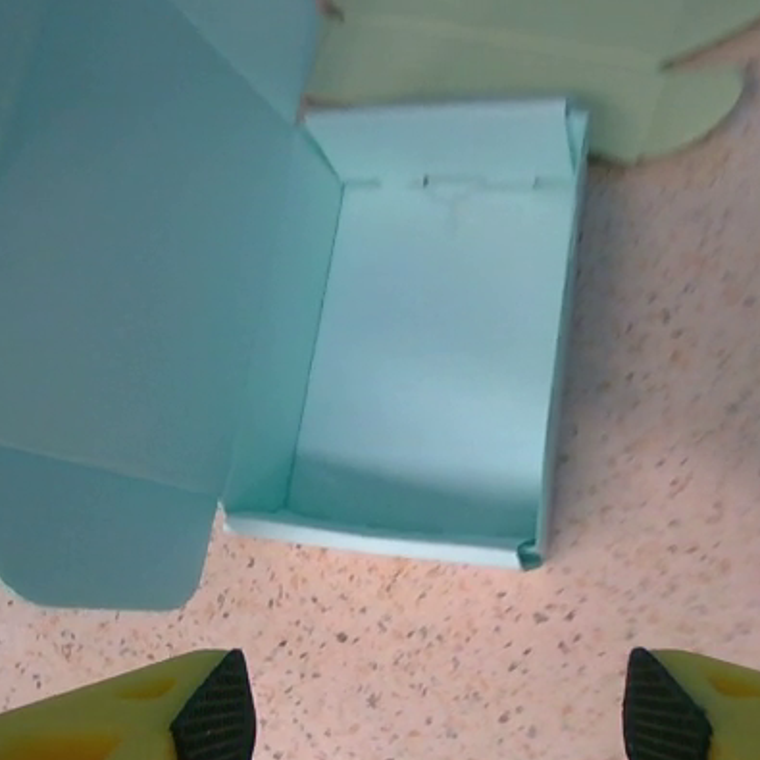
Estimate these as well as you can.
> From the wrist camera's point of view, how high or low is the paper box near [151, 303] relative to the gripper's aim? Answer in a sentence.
According to the wrist camera, the paper box near [151, 303] sits relative to the claw's center line at 7 millimeters up.
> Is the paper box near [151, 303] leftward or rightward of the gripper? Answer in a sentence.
With the gripper as reference, the paper box near [151, 303] sits to the left.
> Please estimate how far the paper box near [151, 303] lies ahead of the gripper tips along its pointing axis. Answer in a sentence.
To be level with the paper box near [151, 303], the gripper must still advance 129 millimeters.
